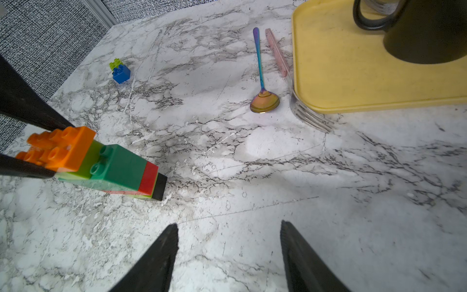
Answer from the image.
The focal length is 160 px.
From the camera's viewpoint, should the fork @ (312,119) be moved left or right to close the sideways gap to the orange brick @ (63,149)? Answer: left
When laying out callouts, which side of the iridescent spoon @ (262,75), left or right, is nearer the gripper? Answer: left
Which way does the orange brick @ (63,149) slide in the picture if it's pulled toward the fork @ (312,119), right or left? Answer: right
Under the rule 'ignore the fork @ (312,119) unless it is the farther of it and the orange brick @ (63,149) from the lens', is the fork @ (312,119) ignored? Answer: no
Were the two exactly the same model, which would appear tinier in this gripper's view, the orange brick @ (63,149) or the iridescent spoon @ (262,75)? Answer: the iridescent spoon
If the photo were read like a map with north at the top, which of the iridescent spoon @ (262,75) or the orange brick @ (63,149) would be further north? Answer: the iridescent spoon
